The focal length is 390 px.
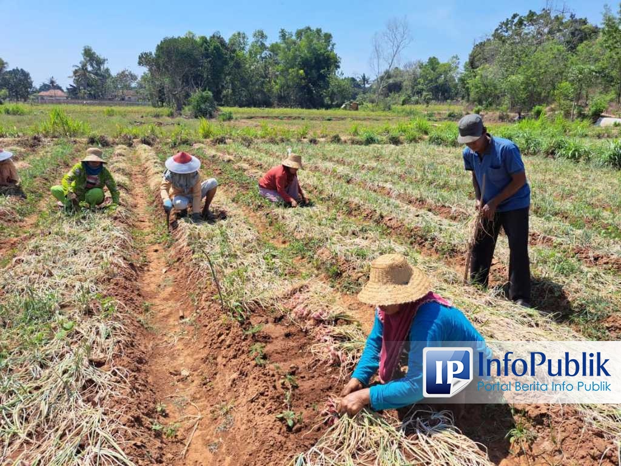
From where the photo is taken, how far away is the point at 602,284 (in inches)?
164

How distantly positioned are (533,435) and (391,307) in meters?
1.25

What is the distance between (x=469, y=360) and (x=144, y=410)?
2217 millimetres

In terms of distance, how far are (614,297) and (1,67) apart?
92221 millimetres

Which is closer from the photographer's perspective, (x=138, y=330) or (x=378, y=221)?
(x=138, y=330)

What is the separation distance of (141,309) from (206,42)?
49582mm

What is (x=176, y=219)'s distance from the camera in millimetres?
6539

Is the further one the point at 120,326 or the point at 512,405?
the point at 120,326

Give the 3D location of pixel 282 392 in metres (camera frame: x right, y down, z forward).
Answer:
(-0.19, 1.11, 2.68)

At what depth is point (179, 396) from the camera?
3002 millimetres

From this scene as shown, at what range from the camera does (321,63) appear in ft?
167

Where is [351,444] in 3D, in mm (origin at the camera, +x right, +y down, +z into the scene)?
(233, 1204, 2203)

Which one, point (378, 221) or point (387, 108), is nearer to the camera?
point (378, 221)

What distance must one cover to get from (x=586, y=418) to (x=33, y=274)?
16.7ft

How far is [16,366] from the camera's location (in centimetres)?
287

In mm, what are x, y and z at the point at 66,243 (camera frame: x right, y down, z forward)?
(-3190, 131, 5055)

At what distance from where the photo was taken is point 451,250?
5.23 m

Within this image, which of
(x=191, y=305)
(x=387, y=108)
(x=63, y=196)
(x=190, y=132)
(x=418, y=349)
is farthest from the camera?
(x=387, y=108)

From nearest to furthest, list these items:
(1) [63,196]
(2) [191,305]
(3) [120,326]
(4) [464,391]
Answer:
(4) [464,391] < (3) [120,326] < (2) [191,305] < (1) [63,196]

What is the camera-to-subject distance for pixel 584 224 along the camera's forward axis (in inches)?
236

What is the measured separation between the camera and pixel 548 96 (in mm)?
30906

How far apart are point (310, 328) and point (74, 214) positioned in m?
4.75

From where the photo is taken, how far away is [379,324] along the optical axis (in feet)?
7.84
